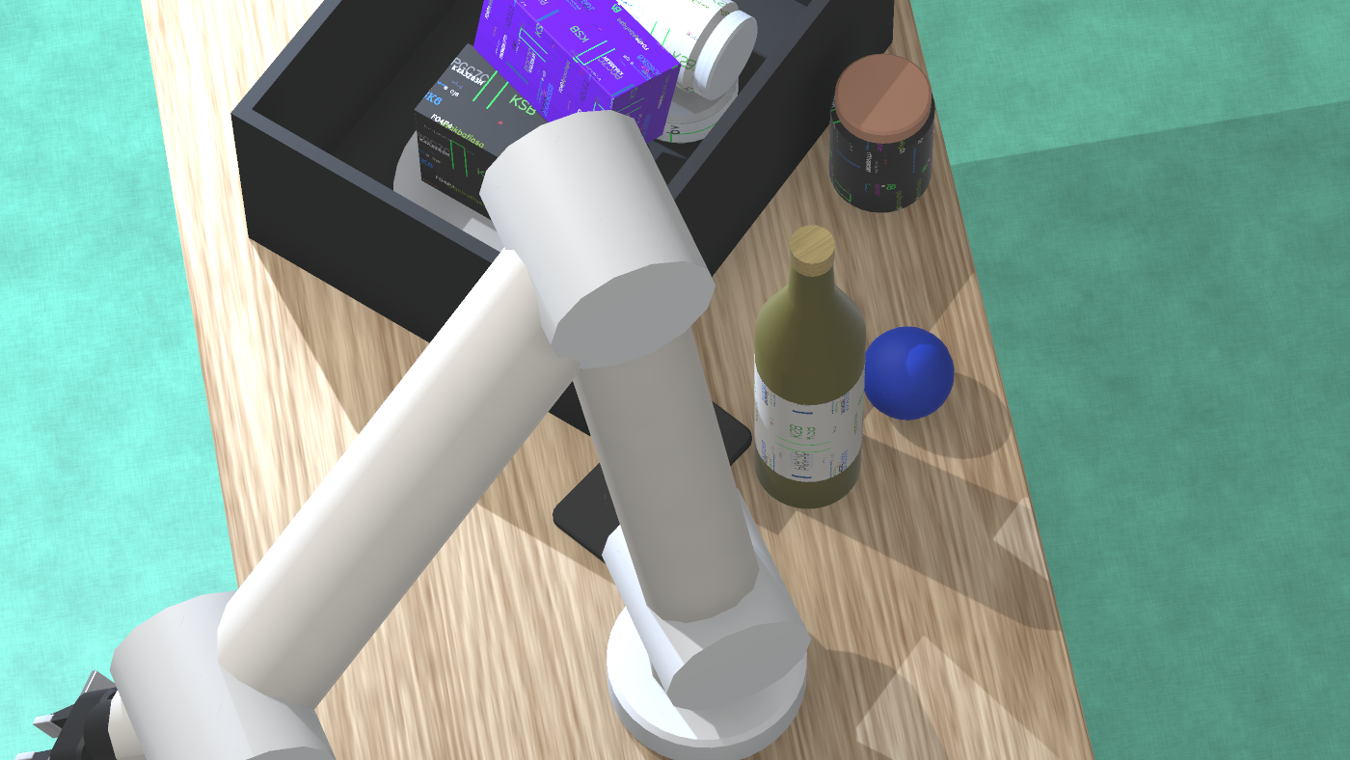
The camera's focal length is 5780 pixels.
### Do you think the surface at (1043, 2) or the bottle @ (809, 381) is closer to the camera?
the bottle @ (809, 381)

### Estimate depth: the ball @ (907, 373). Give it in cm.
approximately 407 cm

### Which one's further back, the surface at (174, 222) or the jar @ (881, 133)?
the surface at (174, 222)

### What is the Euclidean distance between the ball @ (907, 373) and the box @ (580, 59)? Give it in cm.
approximately 32 cm

